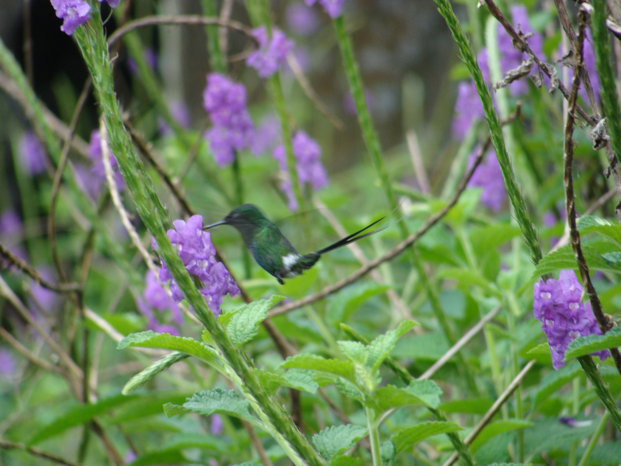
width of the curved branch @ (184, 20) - 0.005 m
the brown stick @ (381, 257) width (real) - 0.004 m
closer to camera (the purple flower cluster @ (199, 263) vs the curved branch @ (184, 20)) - The purple flower cluster
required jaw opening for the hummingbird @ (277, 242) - 0.022 m
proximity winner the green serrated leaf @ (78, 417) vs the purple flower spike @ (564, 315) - The purple flower spike
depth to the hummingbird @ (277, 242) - 0.436 m
